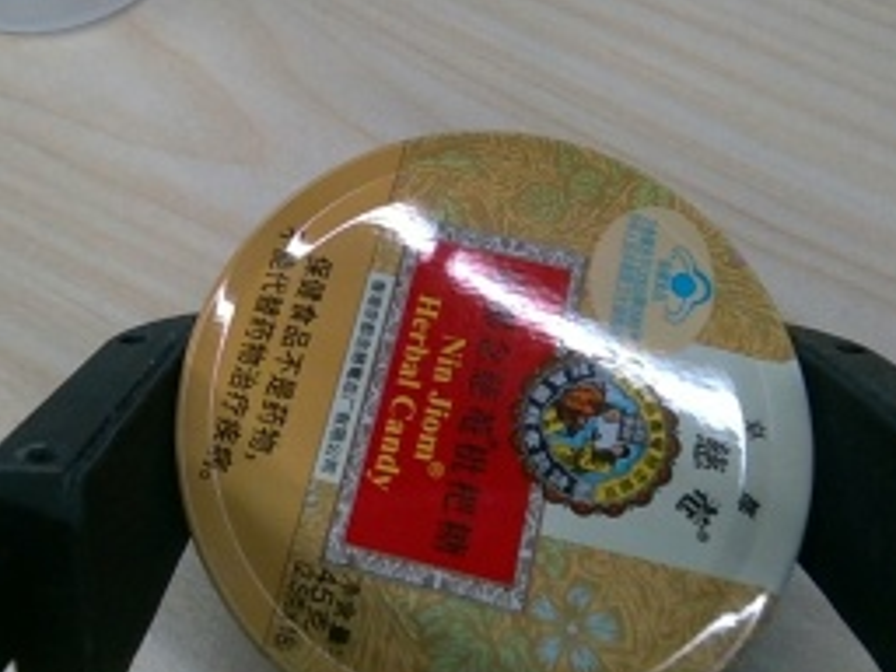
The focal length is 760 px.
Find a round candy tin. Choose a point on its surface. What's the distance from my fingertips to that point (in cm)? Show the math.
Where the fingertips would meet: pixel (461, 348), depth ≈ 11.2 cm
Round candy tin: pixel (498, 418), depth ≈ 7.0 cm
Ahead = object depth − fingertip depth = 7.0 − 11.2 = -4.2 cm
Right of the fingertips ≈ 0.0 cm
Down from the fingertips ≈ 0.4 cm
Total distance = √(ahead² + right² + down²) = √((-4.2)² + 0.0² + 0.4²) = 4.2 cm
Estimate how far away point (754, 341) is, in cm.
7.5
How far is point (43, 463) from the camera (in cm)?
6.3
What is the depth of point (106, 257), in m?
0.128
